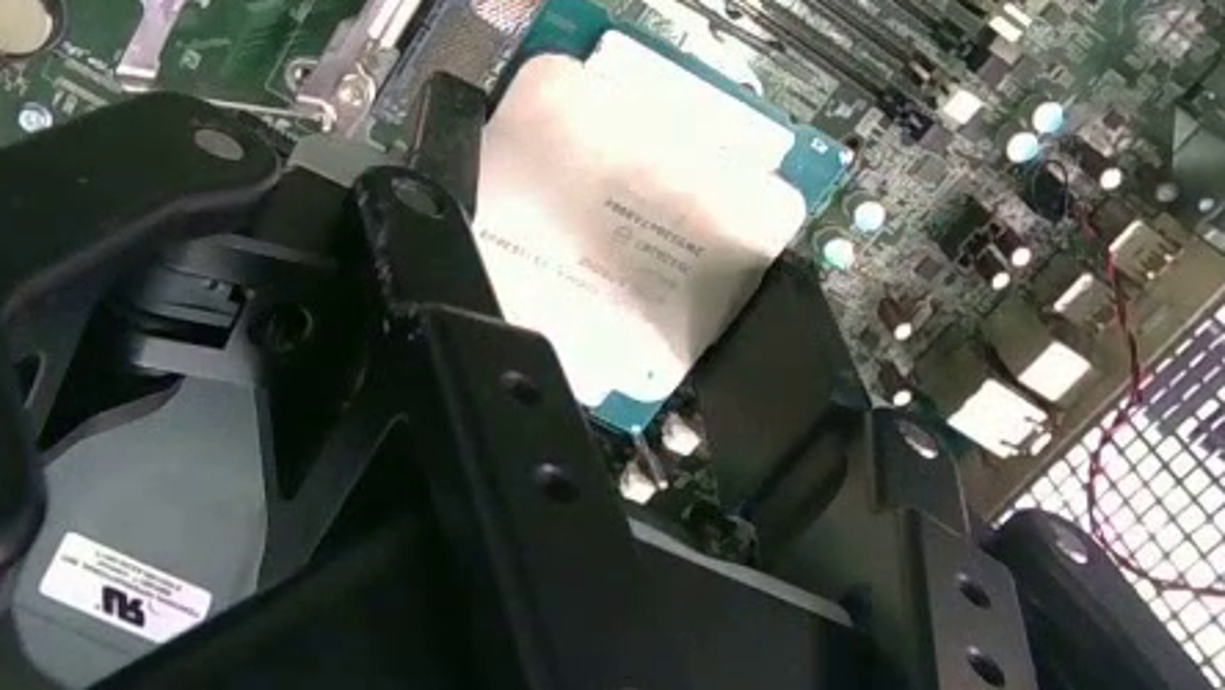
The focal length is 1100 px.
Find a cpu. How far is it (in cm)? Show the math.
Pixel: (638, 224)
Edges: (484, 141), (748, 297)
Size in the image = √((748 - 484)² + (297 - 141)²) = 307 px
Real size ≈ 4.2 cm
Depth = focal length × real size / size in the image = 1100 × 4.2 / 307 = 15.0 cm
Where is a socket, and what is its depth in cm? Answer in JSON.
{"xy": [462, 31], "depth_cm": 26.3}
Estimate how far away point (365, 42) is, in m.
0.261
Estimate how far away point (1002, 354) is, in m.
0.290
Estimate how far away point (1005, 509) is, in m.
0.292
